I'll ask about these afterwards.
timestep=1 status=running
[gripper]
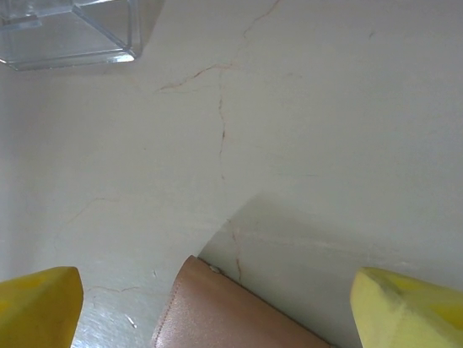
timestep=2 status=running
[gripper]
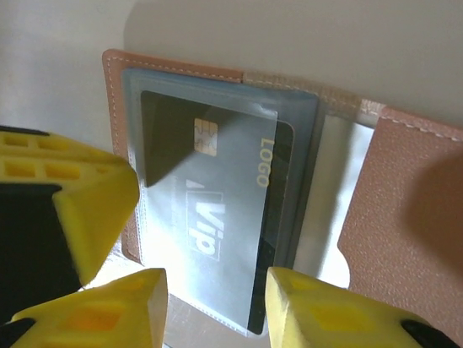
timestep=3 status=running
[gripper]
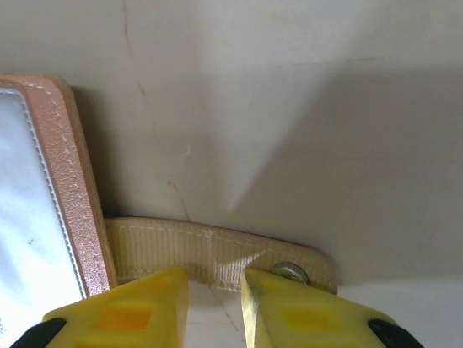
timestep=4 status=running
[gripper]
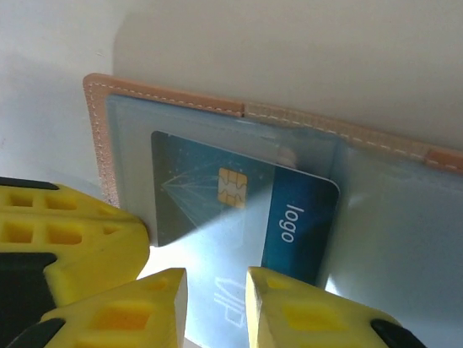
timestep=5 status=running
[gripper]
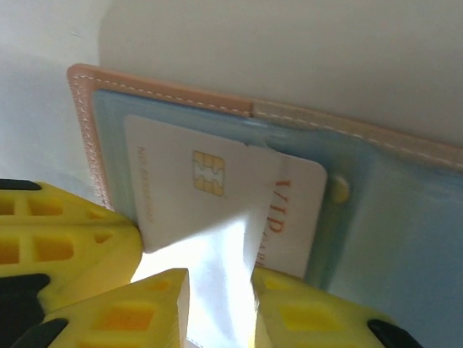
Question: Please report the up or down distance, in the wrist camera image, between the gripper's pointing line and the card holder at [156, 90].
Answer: up 5.0 cm

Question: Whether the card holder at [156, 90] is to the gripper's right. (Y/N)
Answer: N

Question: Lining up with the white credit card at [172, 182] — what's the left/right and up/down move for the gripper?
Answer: left 1.3 cm, then up 2.5 cm

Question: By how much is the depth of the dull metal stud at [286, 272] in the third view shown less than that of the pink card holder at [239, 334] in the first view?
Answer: 9.3 cm

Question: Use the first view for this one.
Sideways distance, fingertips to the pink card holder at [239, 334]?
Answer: right 1.3 cm

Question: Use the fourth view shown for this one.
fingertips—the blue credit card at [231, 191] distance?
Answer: 2.7 cm

